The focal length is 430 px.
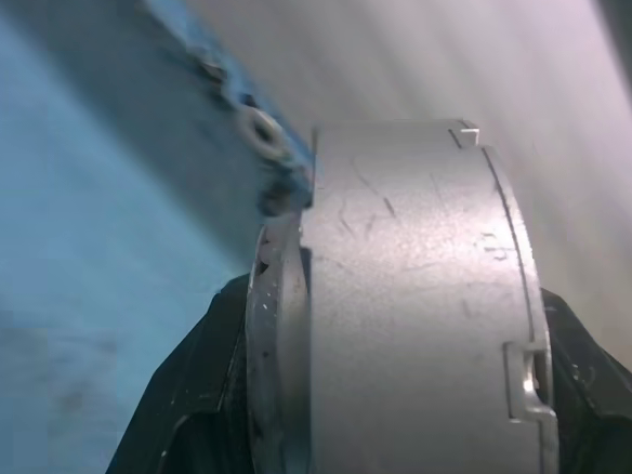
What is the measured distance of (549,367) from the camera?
0.200 ft

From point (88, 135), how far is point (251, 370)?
33.8cm

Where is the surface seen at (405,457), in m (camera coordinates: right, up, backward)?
(0.012, -0.031, -0.057)

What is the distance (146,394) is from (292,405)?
2.2 cm

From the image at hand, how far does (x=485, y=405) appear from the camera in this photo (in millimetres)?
58

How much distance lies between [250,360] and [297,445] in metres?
0.01

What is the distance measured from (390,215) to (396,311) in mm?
16

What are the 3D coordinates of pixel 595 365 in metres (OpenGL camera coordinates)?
(0.044, -0.020, -0.065)

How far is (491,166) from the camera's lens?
0.243 feet

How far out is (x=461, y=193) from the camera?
70mm

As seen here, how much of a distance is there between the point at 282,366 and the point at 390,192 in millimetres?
33

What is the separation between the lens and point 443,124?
0.08 metres

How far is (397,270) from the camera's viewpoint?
0.06m

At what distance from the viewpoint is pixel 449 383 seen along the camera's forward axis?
5.8cm

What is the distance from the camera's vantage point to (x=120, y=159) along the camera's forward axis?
1.176ft

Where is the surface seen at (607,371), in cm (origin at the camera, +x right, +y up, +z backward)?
(4.6, -2.1, -6.4)

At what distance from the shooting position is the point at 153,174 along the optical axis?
389 millimetres
